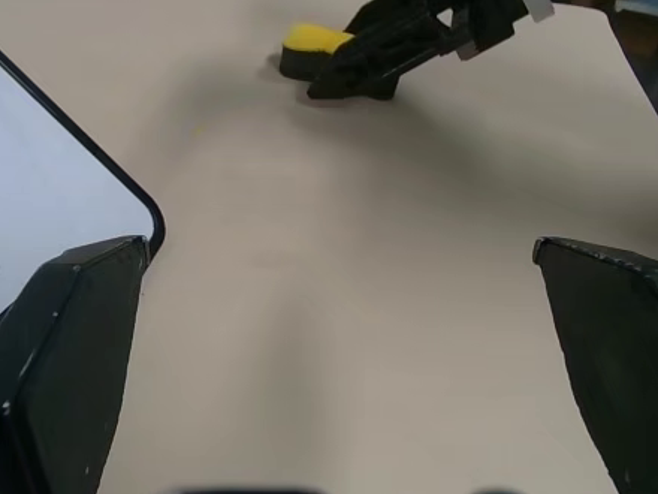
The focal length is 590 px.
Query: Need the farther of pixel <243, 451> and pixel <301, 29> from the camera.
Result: Pixel <301, 29>.
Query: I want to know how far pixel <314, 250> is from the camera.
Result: About 0.244 m.
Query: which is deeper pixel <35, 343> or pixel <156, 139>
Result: Pixel <156, 139>.
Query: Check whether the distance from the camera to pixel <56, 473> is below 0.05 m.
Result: No.
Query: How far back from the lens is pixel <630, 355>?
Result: About 0.077 m.
